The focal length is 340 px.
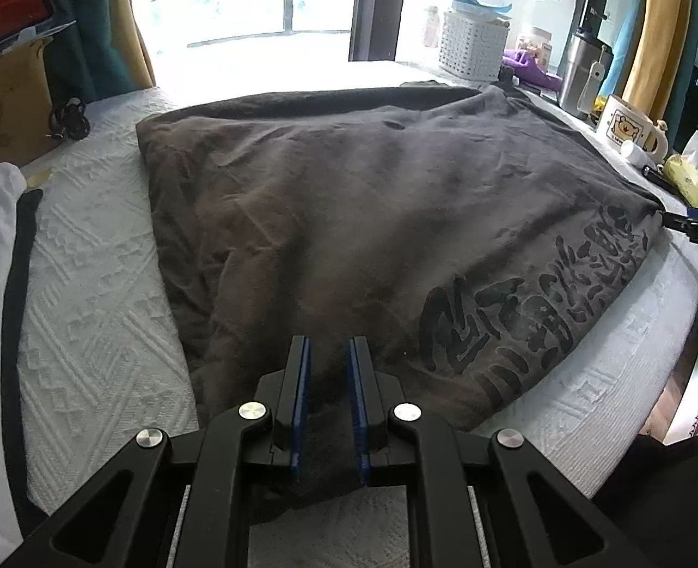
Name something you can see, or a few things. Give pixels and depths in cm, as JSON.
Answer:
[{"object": "white textured bedcover", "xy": [103, 316], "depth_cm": 14.2}, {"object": "dark grey garment", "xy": [359, 207], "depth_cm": 19.1}]

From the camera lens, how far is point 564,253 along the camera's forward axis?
0.21 metres

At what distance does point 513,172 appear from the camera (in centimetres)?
26.0

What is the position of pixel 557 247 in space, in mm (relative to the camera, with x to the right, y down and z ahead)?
(157, -25, 215)

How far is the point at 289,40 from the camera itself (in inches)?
59.37

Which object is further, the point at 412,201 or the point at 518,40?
the point at 518,40

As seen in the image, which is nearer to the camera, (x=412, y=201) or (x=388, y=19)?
(x=412, y=201)

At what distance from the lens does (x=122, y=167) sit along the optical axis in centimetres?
22.5

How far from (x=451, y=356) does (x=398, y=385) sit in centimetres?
6.6

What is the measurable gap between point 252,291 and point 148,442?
0.09 metres

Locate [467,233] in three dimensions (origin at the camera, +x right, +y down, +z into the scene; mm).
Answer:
(75, -31, 201)

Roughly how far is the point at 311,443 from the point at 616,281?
9.56 inches

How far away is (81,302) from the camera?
0.14m

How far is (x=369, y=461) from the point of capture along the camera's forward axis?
67 millimetres

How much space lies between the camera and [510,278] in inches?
7.35

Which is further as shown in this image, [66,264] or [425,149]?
[425,149]

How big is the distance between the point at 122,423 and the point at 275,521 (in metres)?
0.08

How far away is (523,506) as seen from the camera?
0.05 m
